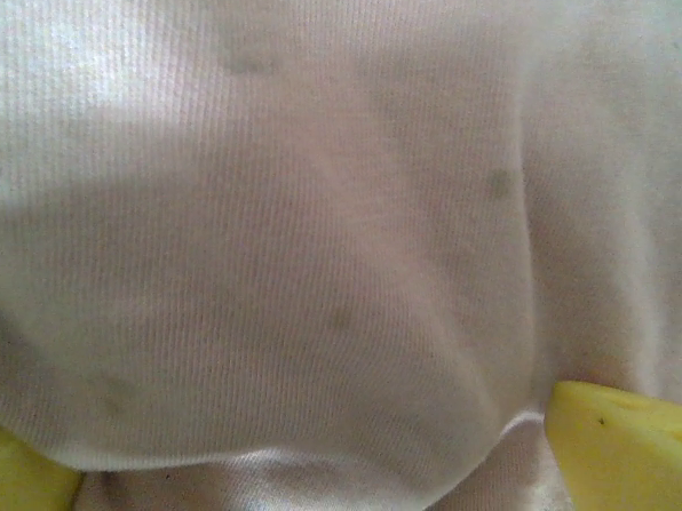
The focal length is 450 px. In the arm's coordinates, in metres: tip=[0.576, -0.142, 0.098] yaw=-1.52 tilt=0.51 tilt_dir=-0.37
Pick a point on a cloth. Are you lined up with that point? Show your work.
Cloth: pixel (300, 348)
Spot straight below the gripper: (326, 406)
Gap right in the image ≈ -0.008 m
Gap up in the image ≈ 0.015 m
Image right, in the arm's axes = (cos(yaw), sin(yaw)) = (cos(-1.52), sin(-1.52)) = (0.051, -0.999)
Image up, in the arm's axes = (-sin(yaw), cos(yaw)) = (0.999, 0.051)
Move = gap right × image right + gap up × image up = -0.008 × (0.051, -0.999) + 0.015 × (0.999, 0.051) = (0.015, 0.009) m
Target = tip + move = (0.576, -0.142) + (0.015, 0.009) = (0.591, -0.133) m
Distance to move = √(0.015² + 0.009²) = 0.017 m
Lined up (within 0.02 m)? 0.017 < 0.02, so yes
